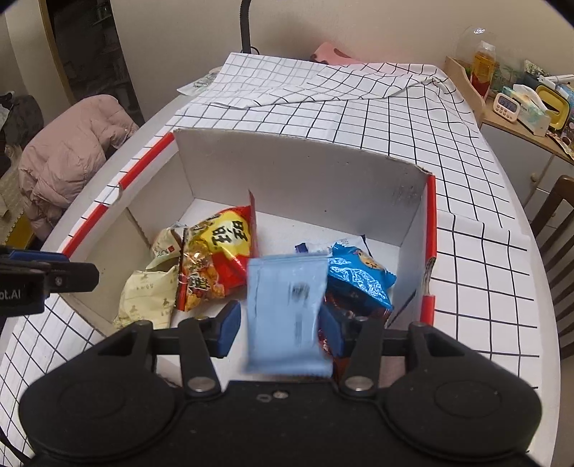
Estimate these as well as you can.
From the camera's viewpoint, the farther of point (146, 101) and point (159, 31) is point (146, 101).
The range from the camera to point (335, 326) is 0.108 m.
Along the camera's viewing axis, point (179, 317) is 0.247 m out.
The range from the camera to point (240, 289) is 0.259 m.
